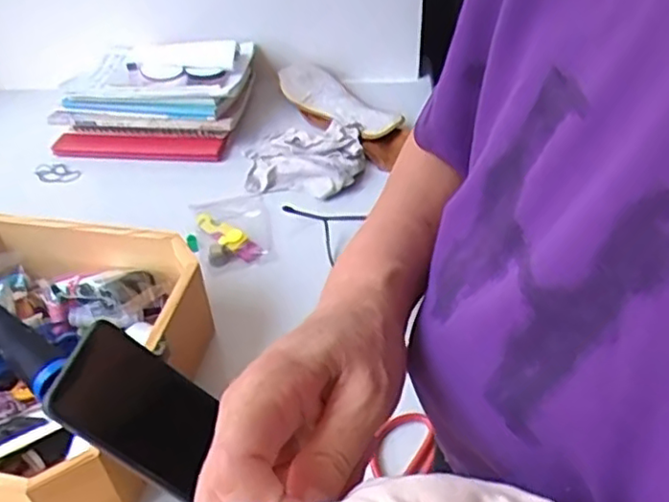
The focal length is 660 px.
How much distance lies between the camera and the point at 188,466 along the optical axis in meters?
0.653

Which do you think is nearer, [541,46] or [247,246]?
[541,46]

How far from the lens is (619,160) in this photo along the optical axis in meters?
0.205

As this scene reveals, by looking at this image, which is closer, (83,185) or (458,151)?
(458,151)

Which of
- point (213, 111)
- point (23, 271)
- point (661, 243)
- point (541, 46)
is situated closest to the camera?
point (661, 243)

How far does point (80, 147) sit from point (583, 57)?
746 millimetres

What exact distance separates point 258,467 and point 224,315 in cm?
40.3

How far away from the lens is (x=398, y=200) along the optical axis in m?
0.377

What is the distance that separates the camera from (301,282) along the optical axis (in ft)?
2.208

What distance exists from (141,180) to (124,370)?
384 mm

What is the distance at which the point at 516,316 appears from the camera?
0.240m

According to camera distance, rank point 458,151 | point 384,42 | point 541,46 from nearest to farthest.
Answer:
point 541,46
point 458,151
point 384,42

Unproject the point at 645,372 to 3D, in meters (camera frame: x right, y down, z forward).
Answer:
(0.096, 0.037, 0.204)

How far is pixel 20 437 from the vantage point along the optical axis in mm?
479

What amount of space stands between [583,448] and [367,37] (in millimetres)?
969

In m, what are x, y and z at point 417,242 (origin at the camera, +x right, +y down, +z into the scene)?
(0.043, -0.004, 0.342)

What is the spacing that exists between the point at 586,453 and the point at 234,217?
21.18 inches

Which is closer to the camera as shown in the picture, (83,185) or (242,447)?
(242,447)

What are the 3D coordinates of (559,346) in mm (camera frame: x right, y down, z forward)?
(77, 33, 228)

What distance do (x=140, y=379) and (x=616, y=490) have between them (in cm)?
44.5

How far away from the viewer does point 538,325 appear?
233mm

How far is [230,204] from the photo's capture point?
0.753 meters

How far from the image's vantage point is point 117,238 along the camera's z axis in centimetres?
59.3
